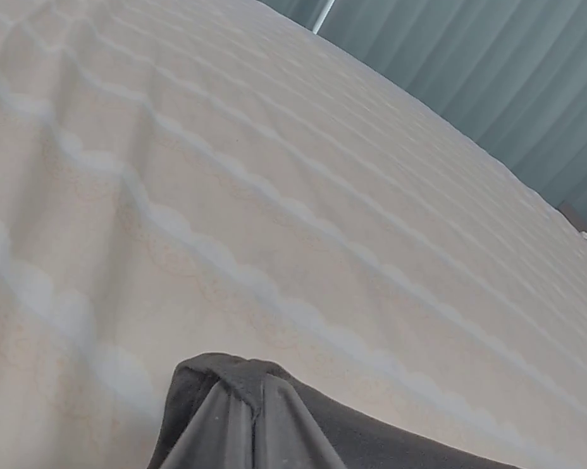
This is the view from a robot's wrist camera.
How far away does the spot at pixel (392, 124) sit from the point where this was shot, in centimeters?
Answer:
55.4cm
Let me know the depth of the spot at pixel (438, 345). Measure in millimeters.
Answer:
210mm
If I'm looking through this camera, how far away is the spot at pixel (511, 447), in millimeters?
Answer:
180mm
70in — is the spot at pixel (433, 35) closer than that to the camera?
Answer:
yes
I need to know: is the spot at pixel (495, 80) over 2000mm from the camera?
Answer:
no
